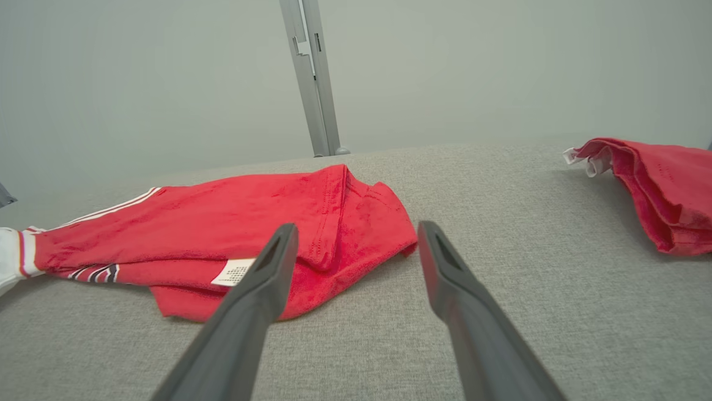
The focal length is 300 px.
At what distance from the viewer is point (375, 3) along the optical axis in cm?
60.6

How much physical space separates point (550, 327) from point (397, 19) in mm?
624

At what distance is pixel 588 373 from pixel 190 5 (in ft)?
2.676

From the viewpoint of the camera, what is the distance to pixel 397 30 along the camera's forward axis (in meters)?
0.631

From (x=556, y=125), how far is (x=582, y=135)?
0.348 m

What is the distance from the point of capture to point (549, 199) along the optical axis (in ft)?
0.936

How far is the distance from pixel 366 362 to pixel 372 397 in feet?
0.064

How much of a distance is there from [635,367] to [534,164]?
0.233 meters

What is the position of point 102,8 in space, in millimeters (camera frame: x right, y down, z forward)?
(-541, -410, 607)

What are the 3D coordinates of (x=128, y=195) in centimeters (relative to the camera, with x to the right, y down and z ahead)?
(-31.9, -0.7, 40.8)

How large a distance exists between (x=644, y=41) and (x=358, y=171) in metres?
0.703

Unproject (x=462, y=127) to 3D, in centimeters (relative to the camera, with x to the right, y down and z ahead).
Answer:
(25.5, -17.6, 73.6)

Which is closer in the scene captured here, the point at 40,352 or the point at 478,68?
the point at 40,352

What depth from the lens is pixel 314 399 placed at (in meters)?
0.164

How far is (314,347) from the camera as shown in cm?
18.8

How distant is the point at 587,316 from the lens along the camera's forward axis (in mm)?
186

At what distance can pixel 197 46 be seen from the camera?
0.648 m

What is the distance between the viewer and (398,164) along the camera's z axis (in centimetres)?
38.5

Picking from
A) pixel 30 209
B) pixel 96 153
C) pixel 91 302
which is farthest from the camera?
pixel 96 153

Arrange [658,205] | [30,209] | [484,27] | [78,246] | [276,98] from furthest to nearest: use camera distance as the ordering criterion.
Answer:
[276,98], [484,27], [30,209], [78,246], [658,205]

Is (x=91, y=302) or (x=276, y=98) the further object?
(x=276, y=98)

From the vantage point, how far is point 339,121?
0.741m

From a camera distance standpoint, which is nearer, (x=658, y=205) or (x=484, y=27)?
(x=658, y=205)
